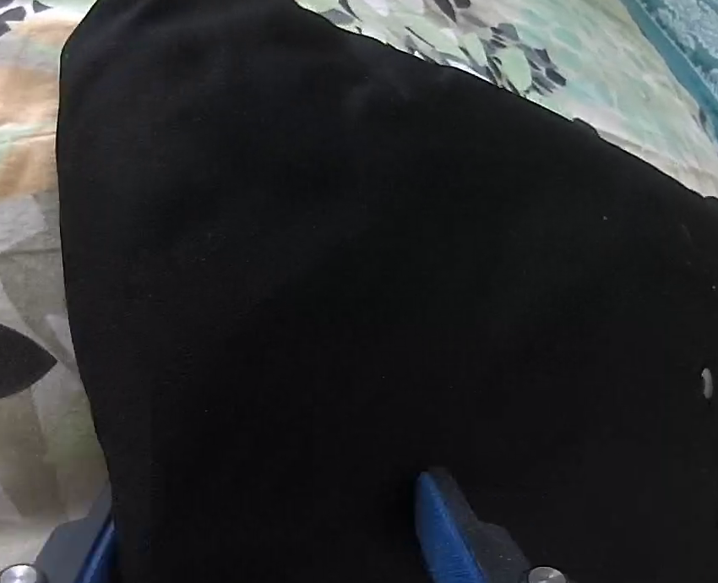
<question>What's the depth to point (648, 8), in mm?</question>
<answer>692 millimetres</answer>
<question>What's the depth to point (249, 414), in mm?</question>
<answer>99 millimetres</answer>
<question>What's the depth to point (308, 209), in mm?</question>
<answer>114 millimetres</answer>
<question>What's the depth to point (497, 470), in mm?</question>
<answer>116 millimetres</answer>
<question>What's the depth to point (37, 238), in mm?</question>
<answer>113 millimetres</answer>
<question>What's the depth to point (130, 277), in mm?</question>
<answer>100 millimetres</answer>
